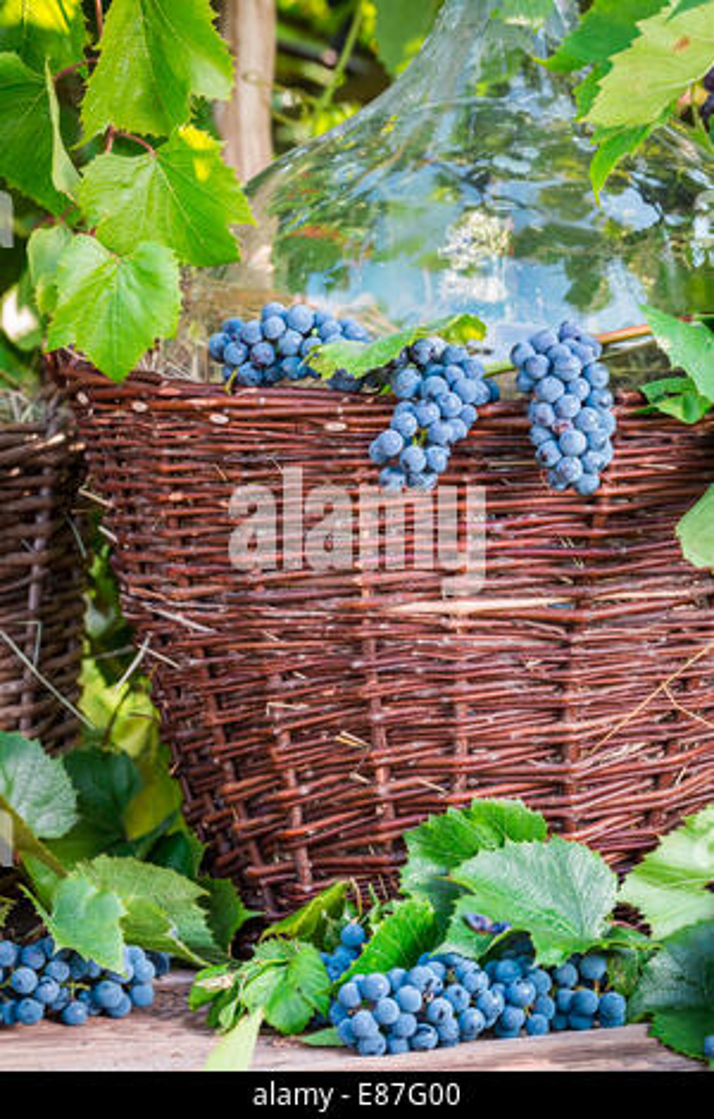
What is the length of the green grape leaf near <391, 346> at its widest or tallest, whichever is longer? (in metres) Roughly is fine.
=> 0.10 meters
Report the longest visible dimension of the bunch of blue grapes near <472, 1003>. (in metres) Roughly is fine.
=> 0.17 meters
